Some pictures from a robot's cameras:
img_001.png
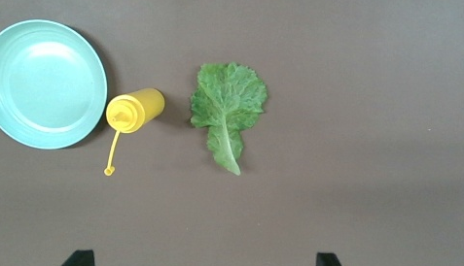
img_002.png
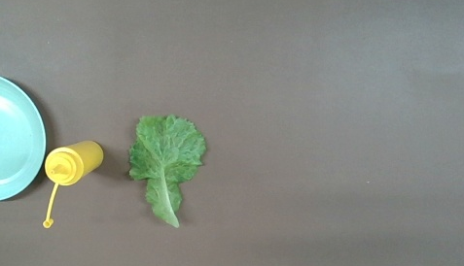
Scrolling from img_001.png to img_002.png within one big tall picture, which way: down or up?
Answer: Up
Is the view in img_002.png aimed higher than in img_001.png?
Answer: Yes
